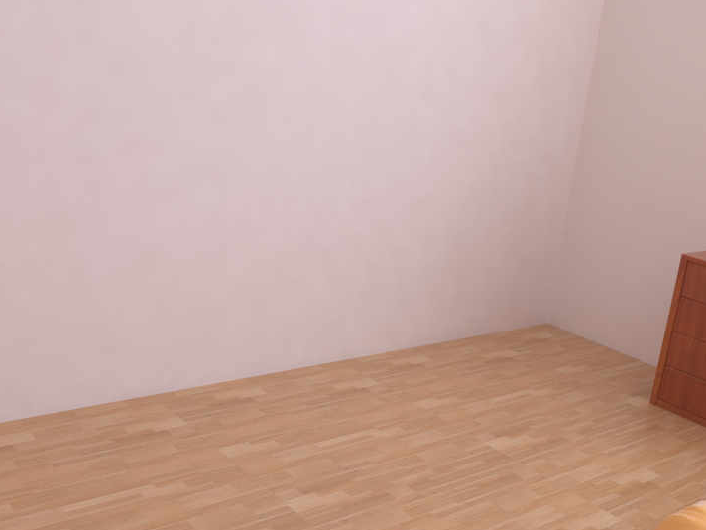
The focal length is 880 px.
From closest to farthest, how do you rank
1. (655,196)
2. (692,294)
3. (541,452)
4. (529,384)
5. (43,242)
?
(43,242)
(541,452)
(692,294)
(529,384)
(655,196)

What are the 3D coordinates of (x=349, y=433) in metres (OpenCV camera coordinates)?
(-0.01, 0.56, 2.92)

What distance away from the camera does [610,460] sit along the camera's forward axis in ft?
9.54

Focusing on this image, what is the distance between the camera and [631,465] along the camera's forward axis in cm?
288

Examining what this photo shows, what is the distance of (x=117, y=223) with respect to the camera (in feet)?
9.30

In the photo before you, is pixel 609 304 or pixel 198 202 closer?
pixel 198 202

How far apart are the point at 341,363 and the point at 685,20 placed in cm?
203

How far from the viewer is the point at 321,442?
2.84 metres

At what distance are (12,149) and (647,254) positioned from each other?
8.68 ft

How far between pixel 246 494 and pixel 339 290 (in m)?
1.16

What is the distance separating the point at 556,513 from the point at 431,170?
1577mm

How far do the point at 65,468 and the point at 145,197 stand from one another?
34.5 inches

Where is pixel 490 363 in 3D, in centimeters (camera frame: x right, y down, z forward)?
(59, 42, 371)

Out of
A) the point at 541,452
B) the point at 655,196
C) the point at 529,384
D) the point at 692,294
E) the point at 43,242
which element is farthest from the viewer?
the point at 655,196

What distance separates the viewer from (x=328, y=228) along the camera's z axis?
11.0ft

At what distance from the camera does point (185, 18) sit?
2797 mm

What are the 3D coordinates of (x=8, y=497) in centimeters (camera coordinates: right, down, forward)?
(-91, 61, 235)

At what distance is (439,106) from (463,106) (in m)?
0.13

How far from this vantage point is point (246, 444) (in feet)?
9.11

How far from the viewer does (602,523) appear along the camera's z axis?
2.49 meters

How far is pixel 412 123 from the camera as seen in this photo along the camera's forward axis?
3475 millimetres

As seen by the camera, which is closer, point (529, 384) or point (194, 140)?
point (194, 140)

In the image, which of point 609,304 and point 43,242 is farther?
point 609,304
